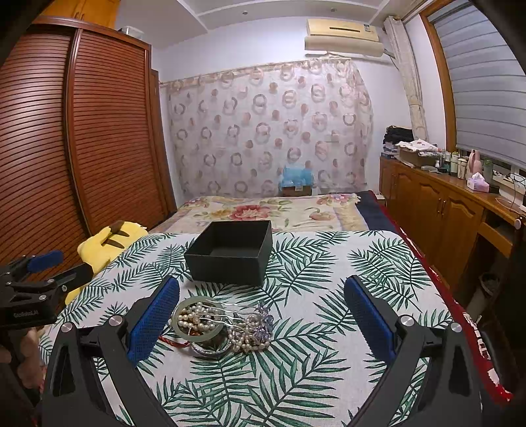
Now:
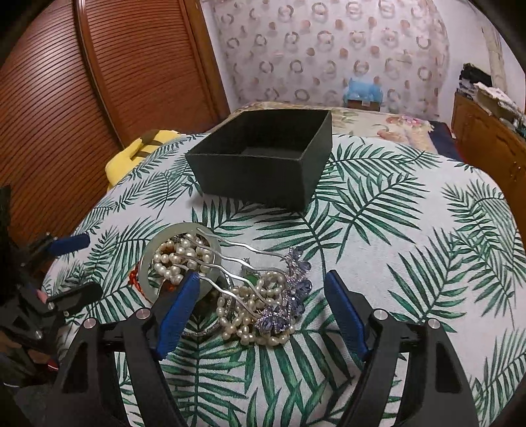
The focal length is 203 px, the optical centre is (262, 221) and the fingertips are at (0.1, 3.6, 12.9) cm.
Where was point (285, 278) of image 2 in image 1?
[259, 316]
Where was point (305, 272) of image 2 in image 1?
[268, 313]
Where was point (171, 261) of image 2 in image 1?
[191, 318]
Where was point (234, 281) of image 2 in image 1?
[232, 321]
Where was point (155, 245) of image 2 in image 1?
[178, 312]
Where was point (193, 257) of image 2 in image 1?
[207, 313]
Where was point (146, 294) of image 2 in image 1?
[172, 342]
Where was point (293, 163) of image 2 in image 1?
[253, 259]
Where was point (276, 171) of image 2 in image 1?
[243, 265]
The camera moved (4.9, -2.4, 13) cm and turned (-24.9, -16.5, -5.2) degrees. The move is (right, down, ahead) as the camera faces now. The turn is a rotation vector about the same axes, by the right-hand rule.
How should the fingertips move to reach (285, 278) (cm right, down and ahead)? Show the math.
In image 1: (259, 316)
Lens distortion: too large to triangulate
Depth by eye ≈ 12.8 cm
Right of the camera = (x - centre x) × depth / focal length = (285 - 262) × 12.8 / 203 = 1.5 cm
Down from the camera = (y - centre y) × depth / focal length = (278 - 221) × 12.8 / 203 = 3.6 cm
Offset = (right, down, depth) - fingertips = (1.5, 3.6, 12.8) - (0.1, 3.6, 12.9) = (1.4, 0.0, -0.1) cm
Would closing now pinch that exact spot? yes
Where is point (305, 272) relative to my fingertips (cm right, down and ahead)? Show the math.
In image 1: (268, 313)
Lens distortion: too large to triangulate
Depth by eye ≈ 13.1 cm
Right of the camera ≈ 2.9 cm
Down from the camera ≈ 3.4 cm
Offset = (right, down, depth) - fingertips = (2.9, 3.4, 13.1) - (0.1, 3.6, 12.9) = (2.8, -0.2, 0.2) cm
Would closing now pinch that exact spot? maybe
